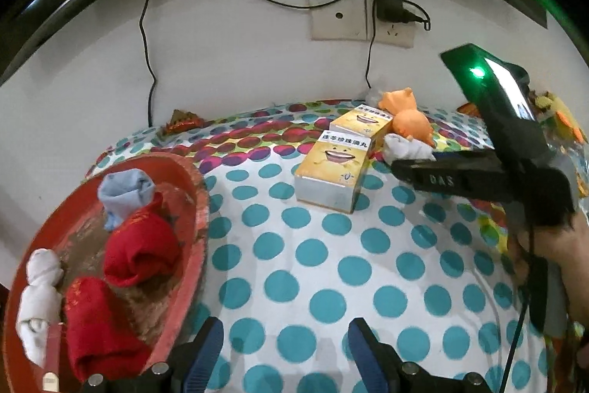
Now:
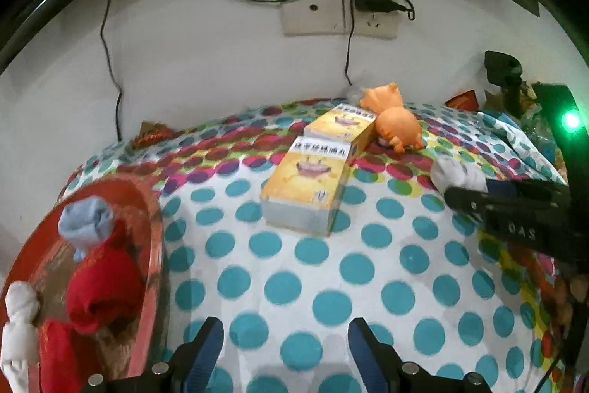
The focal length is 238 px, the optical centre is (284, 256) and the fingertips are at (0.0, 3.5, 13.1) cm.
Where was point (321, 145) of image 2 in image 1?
[345, 137]
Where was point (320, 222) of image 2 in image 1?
[345, 199]
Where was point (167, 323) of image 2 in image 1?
[204, 281]
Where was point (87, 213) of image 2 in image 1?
[130, 180]
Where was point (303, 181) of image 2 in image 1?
[331, 165]
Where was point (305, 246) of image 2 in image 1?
[331, 220]
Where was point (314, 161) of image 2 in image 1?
[340, 150]
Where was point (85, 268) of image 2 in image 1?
[129, 224]
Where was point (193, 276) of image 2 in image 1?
[229, 241]
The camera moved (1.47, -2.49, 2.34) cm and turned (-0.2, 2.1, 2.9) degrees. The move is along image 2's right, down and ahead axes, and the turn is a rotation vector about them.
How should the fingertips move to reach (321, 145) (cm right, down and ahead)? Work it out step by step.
Same point in image 1: (345, 137)
Lens distortion: too large to triangulate
Depth ≈ 18.7 cm
Right of the camera ≈ 3.1 cm
Down from the camera ≈ -9.5 cm
Offset = (right, down, depth) - fingertips = (3.1, -9.5, 18.7) - (0.0, 3.5, 13.1) = (3.1, -13.0, 5.6) cm
Would the fingertips close on that exact spot? no
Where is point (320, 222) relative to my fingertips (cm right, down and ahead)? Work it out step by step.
Same point in image 1: (345, 199)
Lens distortion: too large to triangulate
Depth ≈ 15.9 cm
Right of the camera = (x - centre x) · depth / focal length = (320 - 284) · 15.9 / 238 = 2.4 cm
Down from the camera = (y - centre y) · depth / focal length = (222 - 256) · 15.9 / 238 = -2.3 cm
Offset = (right, down, depth) - fingertips = (2.4, -2.3, 15.9) - (0.0, 3.5, 13.1) = (2.4, -5.8, 2.8) cm
Would the fingertips close on that exact spot? no
